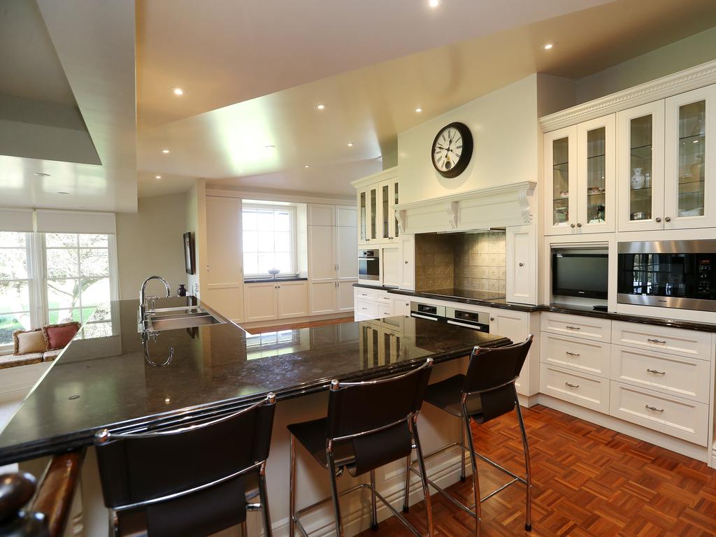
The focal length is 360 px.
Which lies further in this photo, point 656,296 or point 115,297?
point 115,297

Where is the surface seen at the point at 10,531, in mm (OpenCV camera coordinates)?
(-524, 397, 540)

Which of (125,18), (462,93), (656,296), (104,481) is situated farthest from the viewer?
(462,93)

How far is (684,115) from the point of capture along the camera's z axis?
2.26 m

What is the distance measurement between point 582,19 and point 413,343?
2.21 metres

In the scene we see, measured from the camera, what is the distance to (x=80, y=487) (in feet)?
3.53

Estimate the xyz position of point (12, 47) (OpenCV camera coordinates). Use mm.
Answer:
(-1782, -1137, 1846)

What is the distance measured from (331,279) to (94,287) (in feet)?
13.5

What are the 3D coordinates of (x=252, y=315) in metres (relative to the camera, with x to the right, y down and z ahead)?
(-1.95, 0.87, 6.63)

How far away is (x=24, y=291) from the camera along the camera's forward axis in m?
5.34

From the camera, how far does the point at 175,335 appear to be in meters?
2.02

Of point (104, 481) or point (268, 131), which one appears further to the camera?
point (268, 131)

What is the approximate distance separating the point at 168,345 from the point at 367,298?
3387 mm

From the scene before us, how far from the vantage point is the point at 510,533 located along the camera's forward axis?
1666mm

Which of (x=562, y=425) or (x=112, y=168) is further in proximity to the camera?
(x=112, y=168)

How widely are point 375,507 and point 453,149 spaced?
3.07m

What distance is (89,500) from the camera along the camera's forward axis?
1098 mm

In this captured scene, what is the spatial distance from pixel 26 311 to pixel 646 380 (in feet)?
24.7

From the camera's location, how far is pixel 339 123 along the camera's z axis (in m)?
3.50

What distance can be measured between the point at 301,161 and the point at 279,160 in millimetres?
294

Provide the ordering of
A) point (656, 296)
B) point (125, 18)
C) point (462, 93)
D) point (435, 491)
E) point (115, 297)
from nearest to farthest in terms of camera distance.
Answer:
point (125, 18), point (435, 491), point (656, 296), point (462, 93), point (115, 297)

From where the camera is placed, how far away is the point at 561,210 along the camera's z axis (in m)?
2.91

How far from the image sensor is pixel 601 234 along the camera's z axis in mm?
2648
